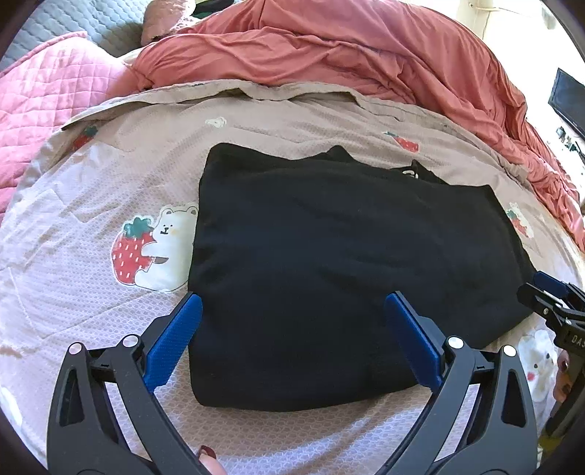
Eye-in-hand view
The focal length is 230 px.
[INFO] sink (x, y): No sink in this image
[INFO] the surface at (183, 110) distance from lens: 12 inches
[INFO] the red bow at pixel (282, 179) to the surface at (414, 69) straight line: Red bow not visible
